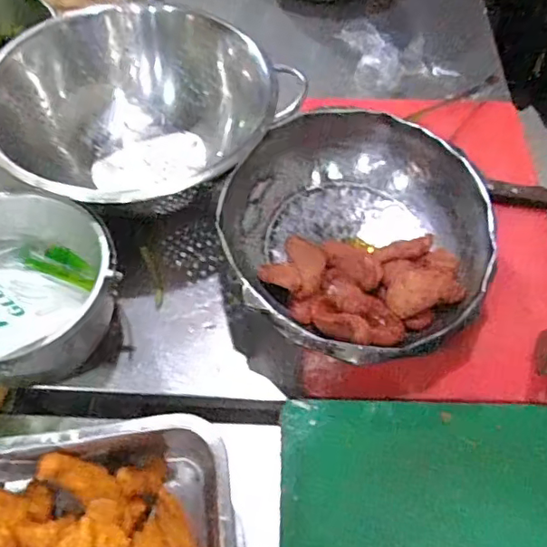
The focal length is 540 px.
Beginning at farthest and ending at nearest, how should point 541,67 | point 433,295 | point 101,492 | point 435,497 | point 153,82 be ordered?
1. point 541,67
2. point 153,82
3. point 433,295
4. point 435,497
5. point 101,492

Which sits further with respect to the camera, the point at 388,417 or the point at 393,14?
the point at 393,14

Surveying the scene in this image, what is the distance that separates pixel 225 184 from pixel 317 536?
344 millimetres

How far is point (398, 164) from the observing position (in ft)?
2.089

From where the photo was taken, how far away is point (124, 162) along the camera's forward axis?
753 millimetres

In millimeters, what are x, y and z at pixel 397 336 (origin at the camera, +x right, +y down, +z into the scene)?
(120, 61, 524)

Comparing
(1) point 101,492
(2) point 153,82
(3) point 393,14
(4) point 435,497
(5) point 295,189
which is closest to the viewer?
(1) point 101,492

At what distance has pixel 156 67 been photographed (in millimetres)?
715

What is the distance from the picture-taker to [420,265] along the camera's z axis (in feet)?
1.895

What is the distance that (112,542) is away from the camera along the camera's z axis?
351mm

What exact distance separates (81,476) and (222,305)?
256 mm

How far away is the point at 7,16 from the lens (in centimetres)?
81.3

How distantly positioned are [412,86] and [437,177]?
29.9cm

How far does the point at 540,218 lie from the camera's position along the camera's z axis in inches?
25.95

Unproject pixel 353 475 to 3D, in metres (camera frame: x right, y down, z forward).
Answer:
(0.071, 0.180, 0.480)

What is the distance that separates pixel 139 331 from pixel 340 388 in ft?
0.760

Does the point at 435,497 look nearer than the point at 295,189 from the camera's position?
Yes

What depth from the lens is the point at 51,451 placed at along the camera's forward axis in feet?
1.304

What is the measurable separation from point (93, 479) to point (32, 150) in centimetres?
43.2

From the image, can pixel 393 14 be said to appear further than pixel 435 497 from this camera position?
Yes

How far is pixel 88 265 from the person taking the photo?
626mm

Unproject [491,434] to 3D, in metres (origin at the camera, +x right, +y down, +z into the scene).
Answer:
(0.200, 0.148, 0.497)

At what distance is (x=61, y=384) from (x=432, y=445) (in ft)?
1.229
